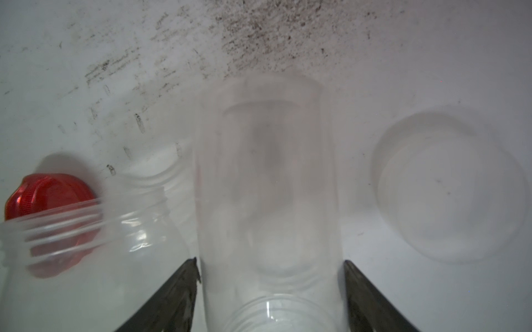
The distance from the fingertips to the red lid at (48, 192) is 16.3 centimetres.
